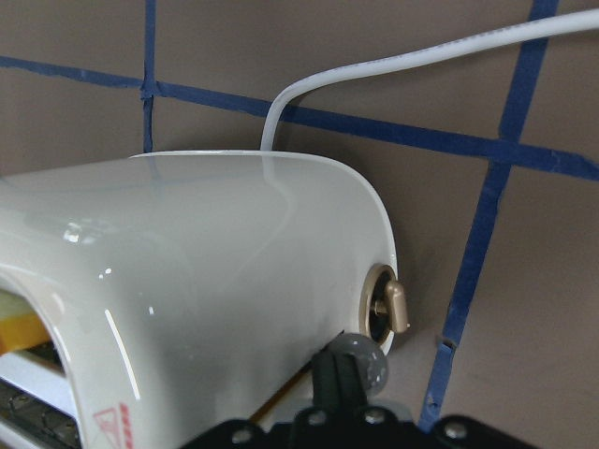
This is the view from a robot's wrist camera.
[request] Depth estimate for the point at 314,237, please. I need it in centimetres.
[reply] Around 16.7 cm.
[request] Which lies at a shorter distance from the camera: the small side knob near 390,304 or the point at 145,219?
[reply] The point at 145,219 is closer.
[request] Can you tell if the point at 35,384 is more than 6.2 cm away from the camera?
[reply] yes
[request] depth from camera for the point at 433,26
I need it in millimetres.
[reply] Roughly 202 mm.
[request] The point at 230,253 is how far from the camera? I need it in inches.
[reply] Close to 5.5 in.
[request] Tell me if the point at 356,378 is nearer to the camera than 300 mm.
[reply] yes
